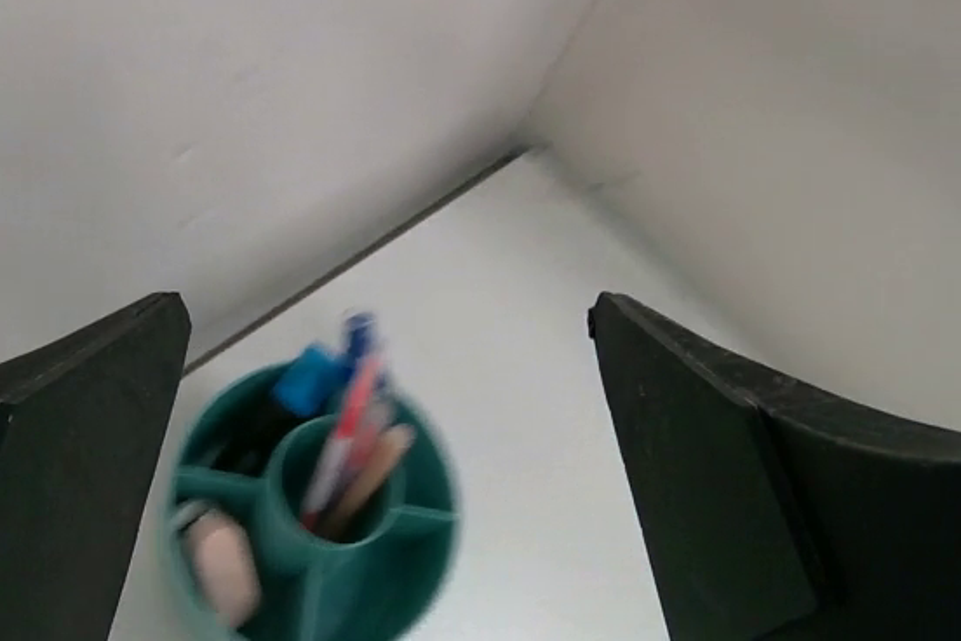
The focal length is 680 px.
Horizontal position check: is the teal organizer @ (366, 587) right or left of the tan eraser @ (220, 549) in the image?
right

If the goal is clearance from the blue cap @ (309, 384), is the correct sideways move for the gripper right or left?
right

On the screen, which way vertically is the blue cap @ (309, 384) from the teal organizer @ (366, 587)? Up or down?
up

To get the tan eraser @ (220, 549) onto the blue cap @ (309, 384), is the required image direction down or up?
up

